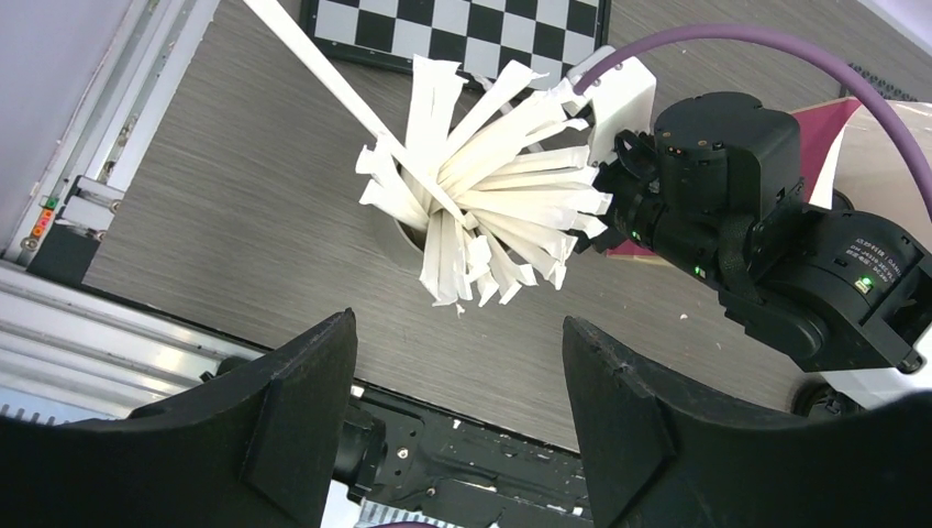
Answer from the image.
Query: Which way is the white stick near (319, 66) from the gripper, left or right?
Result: Relative to my fingers, the white stick near (319, 66) is on my left.
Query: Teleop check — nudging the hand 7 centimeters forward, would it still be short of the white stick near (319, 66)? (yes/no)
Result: Yes.
